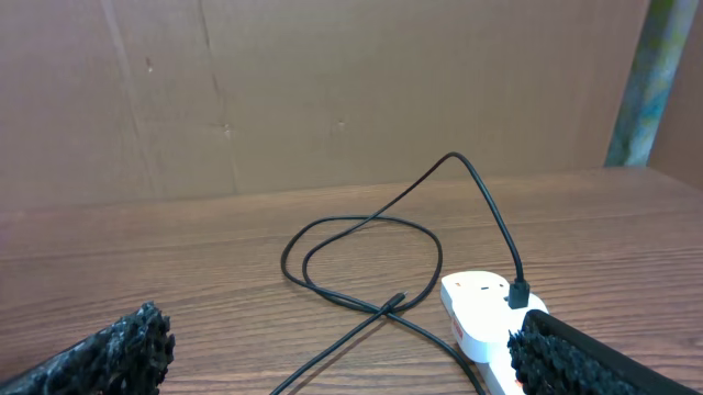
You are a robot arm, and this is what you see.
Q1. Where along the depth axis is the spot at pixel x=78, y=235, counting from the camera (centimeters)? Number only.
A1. 53.7

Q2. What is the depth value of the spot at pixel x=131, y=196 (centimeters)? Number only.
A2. 63.3

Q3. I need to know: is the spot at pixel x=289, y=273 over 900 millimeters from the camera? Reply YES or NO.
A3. NO.

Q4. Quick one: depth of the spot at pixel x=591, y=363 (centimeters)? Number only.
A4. 6.8

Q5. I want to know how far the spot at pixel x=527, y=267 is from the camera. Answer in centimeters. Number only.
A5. 39.4

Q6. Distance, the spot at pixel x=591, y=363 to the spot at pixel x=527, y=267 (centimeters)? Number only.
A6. 36.3

